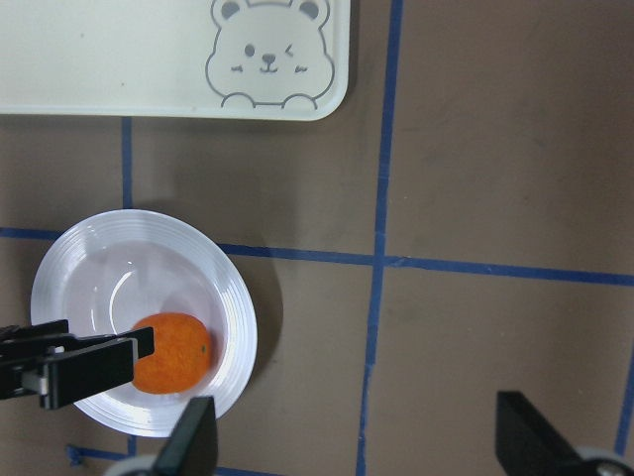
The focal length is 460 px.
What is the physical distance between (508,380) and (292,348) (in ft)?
0.679

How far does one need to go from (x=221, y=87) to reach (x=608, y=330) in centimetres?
41.3

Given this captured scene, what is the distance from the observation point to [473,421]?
0.444 meters

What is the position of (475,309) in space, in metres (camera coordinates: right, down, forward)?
(0.144, 0.066, 0.426)

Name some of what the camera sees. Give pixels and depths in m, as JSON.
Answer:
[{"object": "tray", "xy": [150, 59], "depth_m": 0.419}]

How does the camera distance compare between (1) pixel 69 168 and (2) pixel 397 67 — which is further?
(1) pixel 69 168

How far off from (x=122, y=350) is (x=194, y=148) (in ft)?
0.648

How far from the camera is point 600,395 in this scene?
425 millimetres

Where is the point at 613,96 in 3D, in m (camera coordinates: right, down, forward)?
(0.245, -0.118, 0.381)

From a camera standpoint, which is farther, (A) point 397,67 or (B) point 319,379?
(B) point 319,379

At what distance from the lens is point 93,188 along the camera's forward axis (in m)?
0.450

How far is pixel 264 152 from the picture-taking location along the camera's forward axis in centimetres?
42.3

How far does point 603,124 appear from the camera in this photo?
1.266 ft

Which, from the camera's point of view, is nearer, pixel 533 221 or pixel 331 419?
pixel 533 221

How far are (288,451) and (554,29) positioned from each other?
18.17 inches

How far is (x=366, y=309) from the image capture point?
0.438m

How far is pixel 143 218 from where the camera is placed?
1.360 ft

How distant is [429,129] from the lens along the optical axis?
403mm
